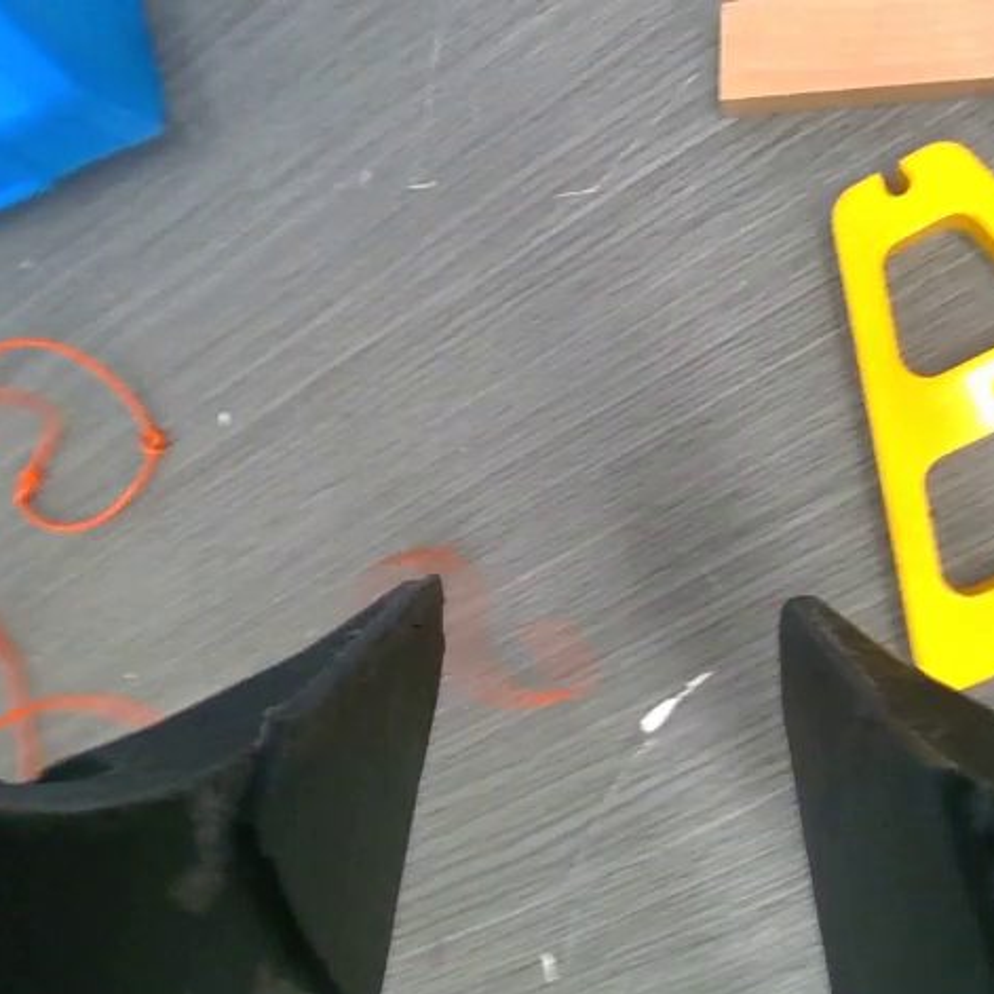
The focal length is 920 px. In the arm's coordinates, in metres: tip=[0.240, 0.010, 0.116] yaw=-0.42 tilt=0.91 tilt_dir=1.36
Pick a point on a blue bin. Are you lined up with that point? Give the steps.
Blue bin: at (7, 96)
Spot straight below the gripper: (714, 569)
Error right in the picture ≈ -0.175 m
Error up in the picture ≈ 0.124 m
Picture right, in the arm's axes = (cos(yaw), sin(yaw)) = (cos(-0.42), sin(-0.42)) = (0.913, -0.408)
Picture up, in the arm's axes = (-sin(yaw), cos(yaw)) = (0.408, 0.913)
Move = error right × picture right + error up × picture up = -0.175 × (0.913, -0.408) + 0.124 × (0.408, 0.913) = (-0.109, 0.185) m
Target = tip + move = (0.240, 0.010) + (-0.109, 0.185) = (0.131, 0.195) m
Distance to move = √((-0.109)² + 0.185²) = 0.215 m
Lined up (within 0.02 m)? 0.215 ≥ 0.02, so no
